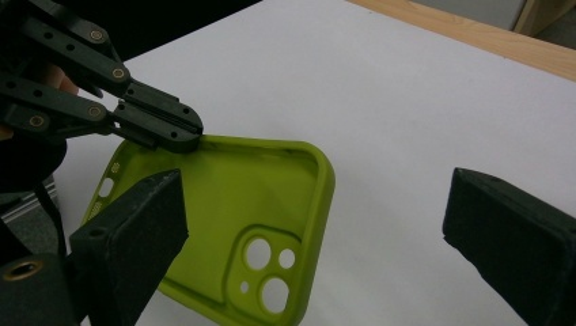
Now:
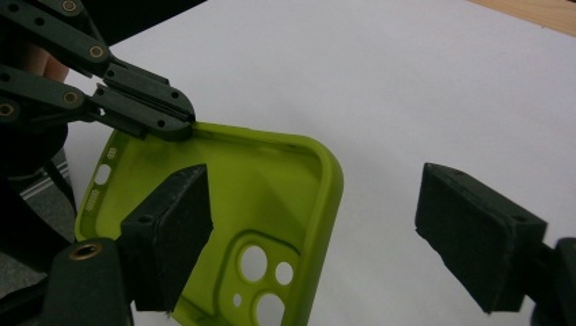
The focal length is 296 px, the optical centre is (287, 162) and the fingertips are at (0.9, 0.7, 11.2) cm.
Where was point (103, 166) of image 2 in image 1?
[107, 179]
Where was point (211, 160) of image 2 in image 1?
[215, 168]
